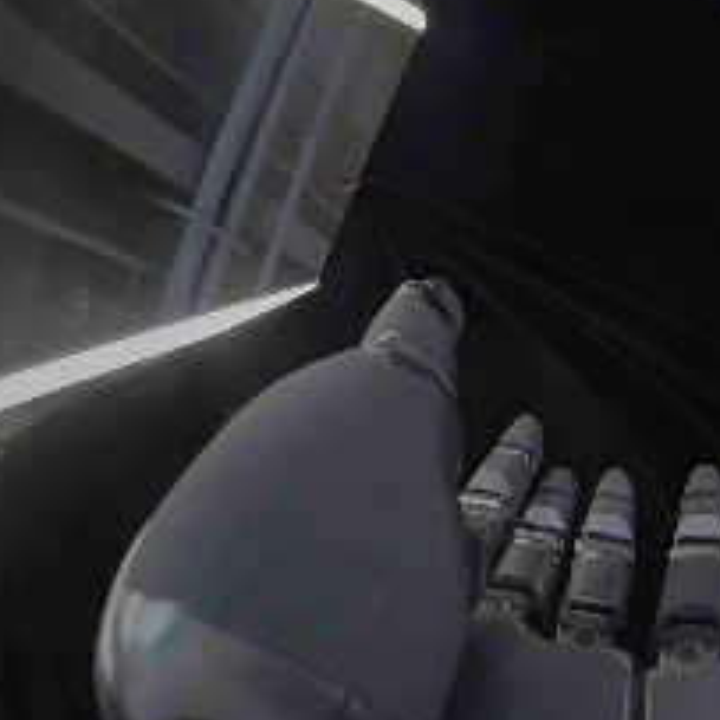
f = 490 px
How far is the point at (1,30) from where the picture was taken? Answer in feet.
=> 5
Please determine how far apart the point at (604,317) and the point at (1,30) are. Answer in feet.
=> 7
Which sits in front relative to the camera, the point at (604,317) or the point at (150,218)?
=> point at (604,317)
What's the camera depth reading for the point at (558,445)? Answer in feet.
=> 3
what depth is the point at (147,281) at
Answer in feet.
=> 8
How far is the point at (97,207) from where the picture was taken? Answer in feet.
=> 7
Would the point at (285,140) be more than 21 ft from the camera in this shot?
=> no
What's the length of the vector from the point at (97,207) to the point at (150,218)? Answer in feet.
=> 1
